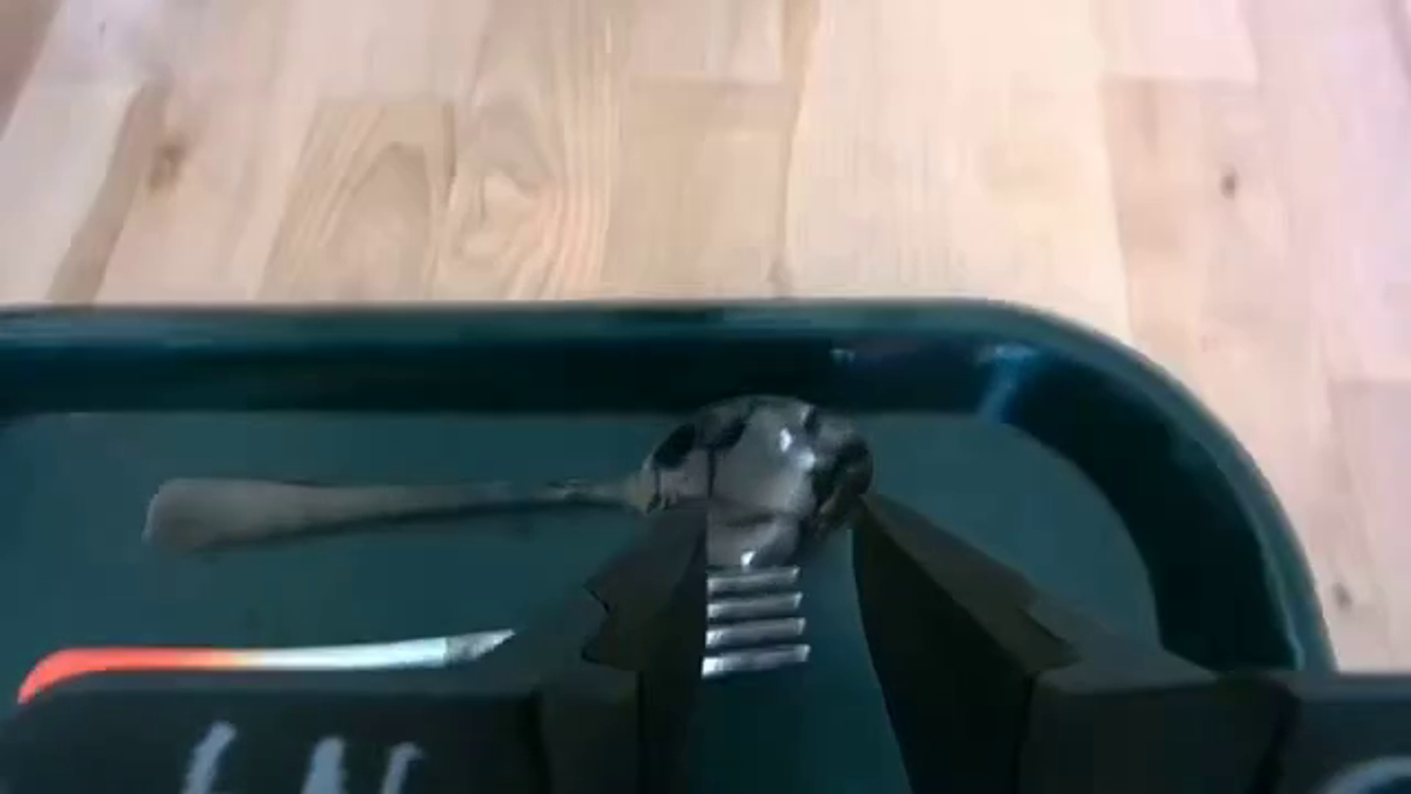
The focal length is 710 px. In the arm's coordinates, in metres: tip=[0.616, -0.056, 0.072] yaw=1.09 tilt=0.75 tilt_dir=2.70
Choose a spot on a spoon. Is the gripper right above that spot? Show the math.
Spoon: pixel (766, 455)
Going straight down, the gripper lands at: (768, 569)
Gap right in the picture ~ 0.001 m
Gap up in the picture ~ 0.023 m
Picture right, in the arm's axes = (cos(yaw), sin(yaw)) = (cos(1.09), sin(1.09)) = (0.462, 0.887)
Picture up, in the arm's axes = (-sin(yaw), cos(yaw)) = (-0.887, 0.462)
Move = gap right * picture right + gap up * picture up = 0.001 * (0.462, 0.887) + 0.023 * (-0.887, 0.462) = (-0.020, 0.012) m
Goal = tip + move = (0.616, -0.056) + (-0.020, 0.012) = (0.596, -0.044) m
Length of the move = sqrt((-0.020)**2 + 0.012**2) = 0.023 m
Lined up (within 0.02 m)? 0.023 >= 0.02, so no
